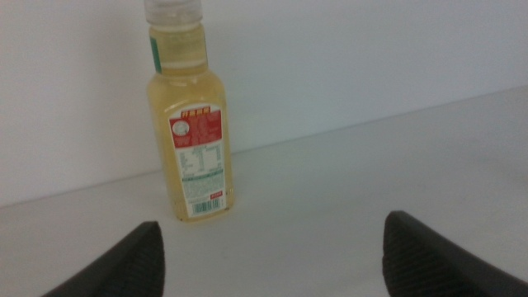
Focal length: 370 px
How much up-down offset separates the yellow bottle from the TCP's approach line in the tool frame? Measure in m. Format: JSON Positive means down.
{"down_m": -0.013}
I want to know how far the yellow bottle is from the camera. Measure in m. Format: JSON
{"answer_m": 0.290}
